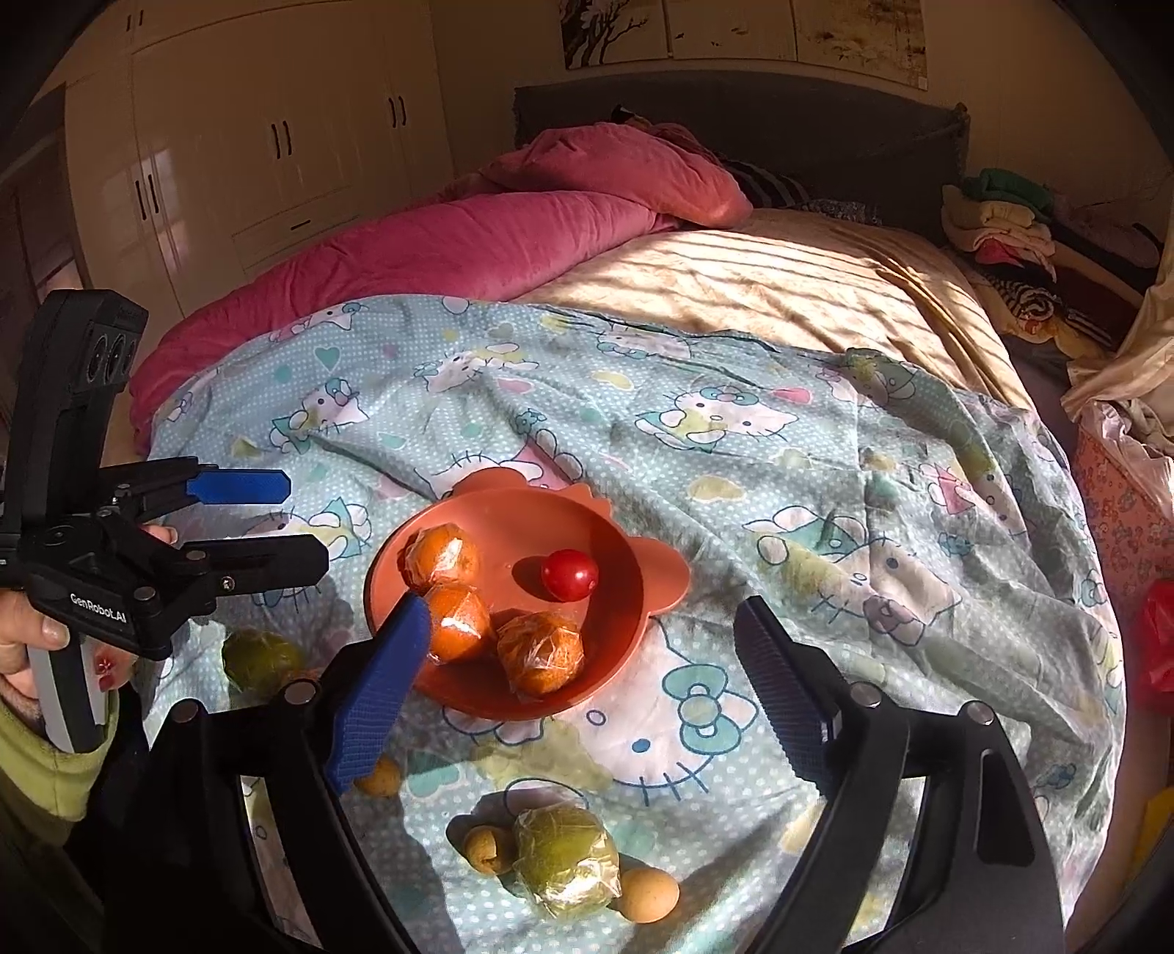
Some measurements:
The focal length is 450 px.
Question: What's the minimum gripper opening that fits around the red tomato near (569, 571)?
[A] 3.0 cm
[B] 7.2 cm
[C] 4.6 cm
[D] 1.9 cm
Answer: [A]

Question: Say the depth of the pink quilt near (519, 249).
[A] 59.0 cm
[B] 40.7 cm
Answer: [A]

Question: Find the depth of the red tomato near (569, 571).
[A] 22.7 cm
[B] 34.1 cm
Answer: [A]

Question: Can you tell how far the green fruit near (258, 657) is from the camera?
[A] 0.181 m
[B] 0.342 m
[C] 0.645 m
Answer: [A]

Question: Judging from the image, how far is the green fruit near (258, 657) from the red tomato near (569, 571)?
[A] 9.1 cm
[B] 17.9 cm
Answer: [B]

